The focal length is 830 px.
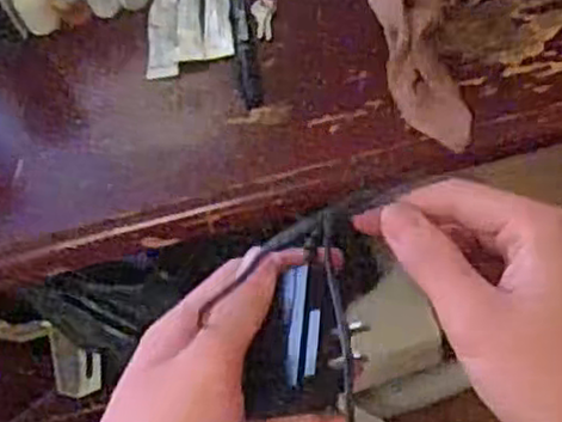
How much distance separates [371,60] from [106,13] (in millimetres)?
226

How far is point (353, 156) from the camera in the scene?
1.894 feet

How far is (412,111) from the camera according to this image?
22.31 inches

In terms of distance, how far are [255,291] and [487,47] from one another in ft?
1.12

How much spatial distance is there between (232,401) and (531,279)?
12.0cm

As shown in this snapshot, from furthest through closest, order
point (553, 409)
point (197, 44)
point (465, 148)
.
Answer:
1. point (197, 44)
2. point (465, 148)
3. point (553, 409)

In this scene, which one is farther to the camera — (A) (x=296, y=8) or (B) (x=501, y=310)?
(A) (x=296, y=8)

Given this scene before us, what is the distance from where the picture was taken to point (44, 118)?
714 mm

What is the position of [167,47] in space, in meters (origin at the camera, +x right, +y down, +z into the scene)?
(-0.083, -0.123, 0.647)

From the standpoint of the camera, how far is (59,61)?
690 mm

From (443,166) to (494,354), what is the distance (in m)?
0.28

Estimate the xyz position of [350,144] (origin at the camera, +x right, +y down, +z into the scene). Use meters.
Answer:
(0.049, -0.047, 0.583)

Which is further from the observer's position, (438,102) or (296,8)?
(296,8)

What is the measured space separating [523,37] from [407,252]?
33.0cm

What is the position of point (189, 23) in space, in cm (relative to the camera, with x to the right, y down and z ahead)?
(-6.8, -14.4, 65.4)

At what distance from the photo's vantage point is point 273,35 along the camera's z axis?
64.2 cm

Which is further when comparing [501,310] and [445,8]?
[445,8]

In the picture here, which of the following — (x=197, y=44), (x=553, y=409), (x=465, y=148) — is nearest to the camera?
(x=553, y=409)

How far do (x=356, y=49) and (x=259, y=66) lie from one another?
2.88 inches

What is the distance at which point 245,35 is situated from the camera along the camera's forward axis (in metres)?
0.65

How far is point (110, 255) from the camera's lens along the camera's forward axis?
0.65 m

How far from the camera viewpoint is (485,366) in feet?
0.99

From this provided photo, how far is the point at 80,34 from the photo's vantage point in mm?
697
